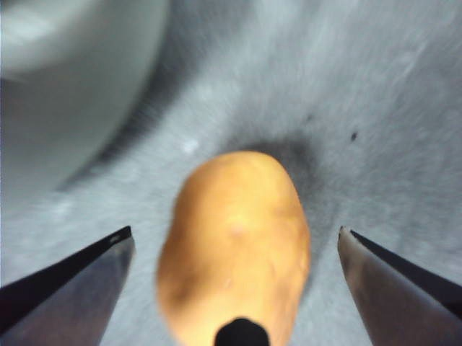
Q: camera to the orange-brown oval potato @ (x=234, y=261) distance pls
(A) 11.9 cm (B) 8.1 cm
A: (A) 11.9 cm
